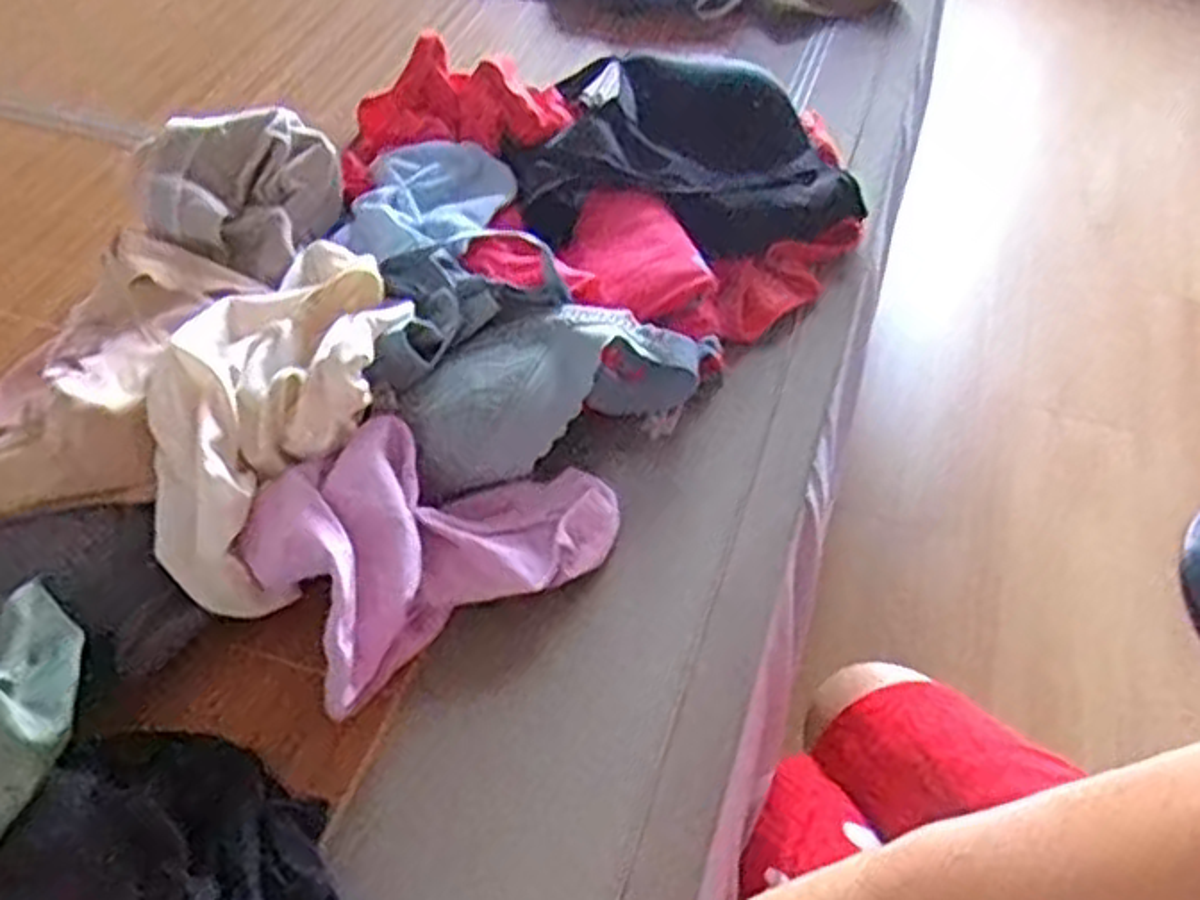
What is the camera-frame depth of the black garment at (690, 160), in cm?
81.0
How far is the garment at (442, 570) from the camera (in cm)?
58.2
